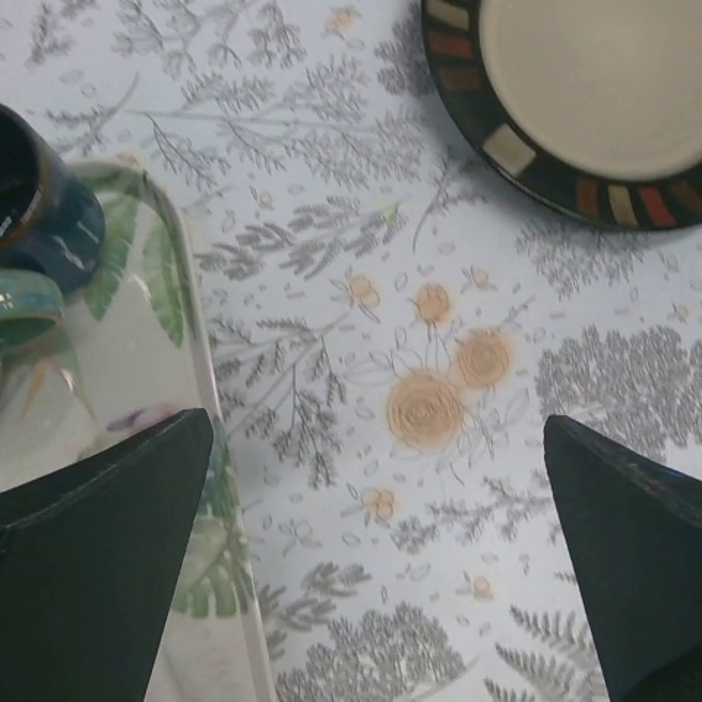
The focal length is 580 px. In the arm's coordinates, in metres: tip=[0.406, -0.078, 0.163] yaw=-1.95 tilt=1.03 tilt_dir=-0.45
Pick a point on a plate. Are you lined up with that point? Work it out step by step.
Plate: at (633, 113)
Spot straight below the gripper: (346, 435)
Error right in the picture ≈ 0.155 m
Error up in the picture ≈ 0.177 m
Picture right, in the arm's axes = (cos(yaw), sin(yaw)) = (cos(-1.95), sin(-1.95)) = (-0.370, -0.929)
Picture up, in the arm's axes = (-sin(yaw), cos(yaw)) = (0.929, -0.370)
Move = error right × picture right + error up × picture up = 0.155 × (-0.370, -0.929) + 0.177 × (0.929, -0.370) = (0.107, -0.209) m
New position = tip + move = (0.406, -0.078) + (0.107, -0.209) = (0.513, -0.287) m
Length of the move = √(0.107² + (-0.209)²) = 0.235 m
Lined up (within 0.02 m)? 0.235 ≥ 0.02, so no
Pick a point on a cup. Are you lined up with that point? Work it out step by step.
Cup: at (6, 205)
Spot straight below the gripper: (346, 435)
Error right in the picture ≈ -0.153 m
Error up in the picture ≈ 0.097 m
Picture right, in the arm's axes = (cos(yaw), sin(yaw)) = (cos(-1.95), sin(-1.95)) = (-0.370, -0.929)
Picture up, in the arm's axes = (-sin(yaw), cos(yaw)) = (0.929, -0.370)
Move = error right × picture right + error up × picture up = -0.153 × (-0.370, -0.929) + 0.097 × (0.929, -0.370) = (0.147, 0.106) m
New position = tip + move = (0.406, -0.078) + (0.147, 0.106) = (0.553, 0.028) m
Length of the move = √(0.147² + 0.106²) = 0.181 m
Lined up (within 0.02 m)? 0.181 ≥ 0.02, so no
